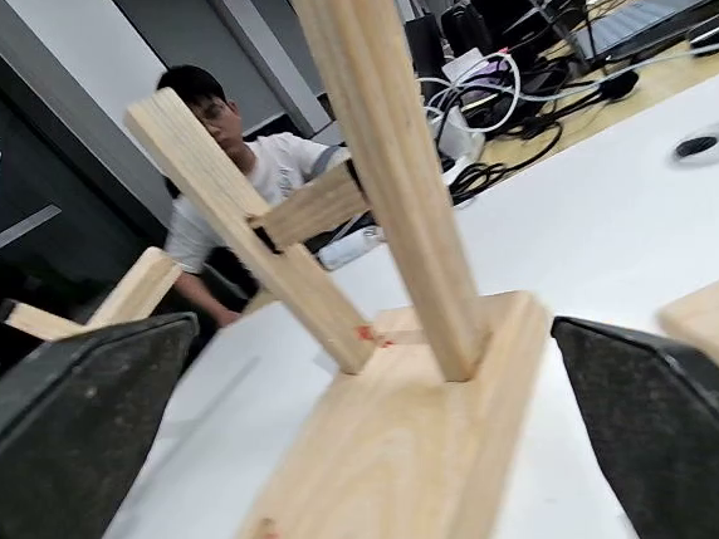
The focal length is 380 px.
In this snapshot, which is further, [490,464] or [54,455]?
[490,464]

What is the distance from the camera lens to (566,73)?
0.62m

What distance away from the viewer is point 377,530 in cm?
15.6

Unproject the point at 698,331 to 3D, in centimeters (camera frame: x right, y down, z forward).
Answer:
(13.5, 2.4, 14.6)

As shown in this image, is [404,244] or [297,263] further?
[297,263]

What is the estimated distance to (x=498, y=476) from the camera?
0.522 ft

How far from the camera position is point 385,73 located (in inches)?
5.70

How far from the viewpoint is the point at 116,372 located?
0.216 feet

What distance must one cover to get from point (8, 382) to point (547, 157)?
1.618 feet

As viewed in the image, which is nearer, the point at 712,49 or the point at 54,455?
the point at 54,455

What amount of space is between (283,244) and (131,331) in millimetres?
179

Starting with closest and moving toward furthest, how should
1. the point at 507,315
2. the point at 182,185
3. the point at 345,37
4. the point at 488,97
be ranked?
the point at 345,37
the point at 507,315
the point at 182,185
the point at 488,97

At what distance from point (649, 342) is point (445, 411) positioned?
13.4 cm

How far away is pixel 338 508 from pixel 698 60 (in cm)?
54.3

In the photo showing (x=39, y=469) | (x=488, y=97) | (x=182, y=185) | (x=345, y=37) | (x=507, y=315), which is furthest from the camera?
(x=488, y=97)

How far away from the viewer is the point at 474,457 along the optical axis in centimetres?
15.5

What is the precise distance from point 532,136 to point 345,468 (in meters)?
0.50

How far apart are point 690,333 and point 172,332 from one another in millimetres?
187

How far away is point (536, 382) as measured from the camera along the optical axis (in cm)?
19.4

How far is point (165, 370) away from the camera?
79mm

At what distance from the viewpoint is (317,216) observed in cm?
21.1

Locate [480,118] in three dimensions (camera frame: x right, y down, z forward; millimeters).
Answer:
(201, -248, 647)

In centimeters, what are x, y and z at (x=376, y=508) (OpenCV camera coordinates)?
(0.8, 10.8, 16.5)
